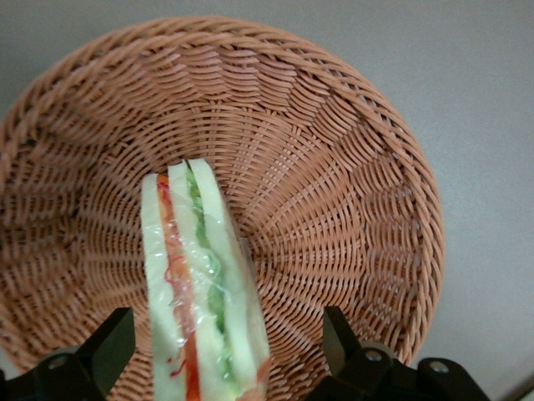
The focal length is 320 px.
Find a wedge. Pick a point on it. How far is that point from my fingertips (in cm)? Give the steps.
Where the fingertips would meet: at (245, 308), depth ≈ 16.3 cm
Wedge: at (221, 351), depth ≈ 16.6 cm
Ahead = object depth - fingertip depth = 16.6 - 16.3 = 0.3 cm
Right of the fingertips ≈ -1.2 cm
Down from the fingertips ≈ 2.3 cm
Total distance = √(ahead² + right² + down²) = √(0.3² + (-1.2)² + 2.3²) = 2.6 cm
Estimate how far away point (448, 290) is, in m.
0.262
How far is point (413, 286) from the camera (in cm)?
21.0
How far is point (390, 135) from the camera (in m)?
0.187
